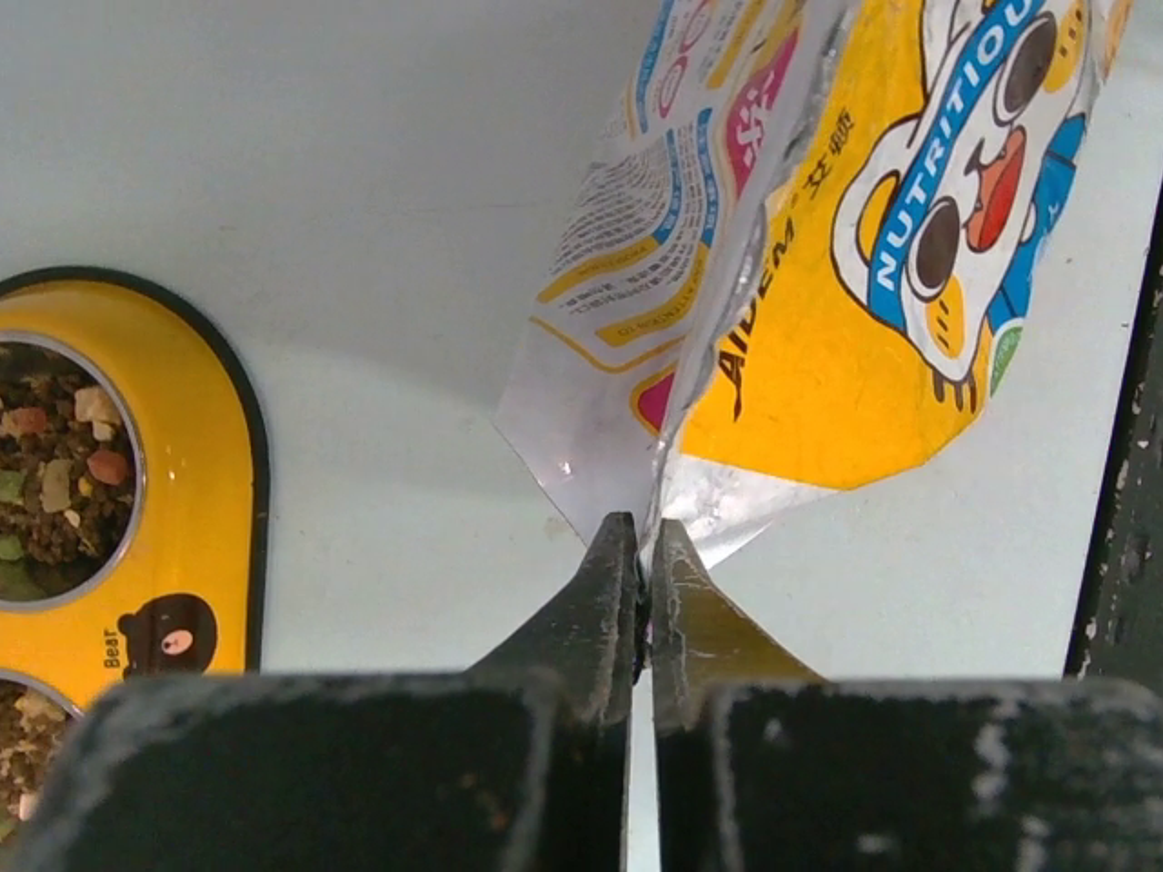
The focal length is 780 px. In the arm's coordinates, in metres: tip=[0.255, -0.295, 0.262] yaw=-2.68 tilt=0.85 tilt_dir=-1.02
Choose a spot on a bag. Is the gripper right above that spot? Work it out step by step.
Bag: at (775, 335)
Spot straight below the gripper: (703, 454)
Gap right in the picture ≈ 0.025 m
Gap up in the picture ≈ 0.038 m
Picture right, in the arm's axes = (cos(yaw), sin(yaw)) = (cos(-2.68), sin(-2.68)) = (-0.895, -0.445)
Picture up, in the arm's axes = (-sin(yaw), cos(yaw)) = (0.445, -0.895)
Move = gap right × picture right + gap up × picture up = 0.025 × (-0.895, -0.445) + 0.038 × (0.445, -0.895) = (-0.005, -0.045) m
New position = tip + move = (0.255, -0.295) + (-0.005, -0.045) = (0.250, -0.340) m
Length of the move = √((-0.005)² + (-0.045)²) = 0.045 m
Lined up (within 0.02 m)? 0.045 ≥ 0.02, so no
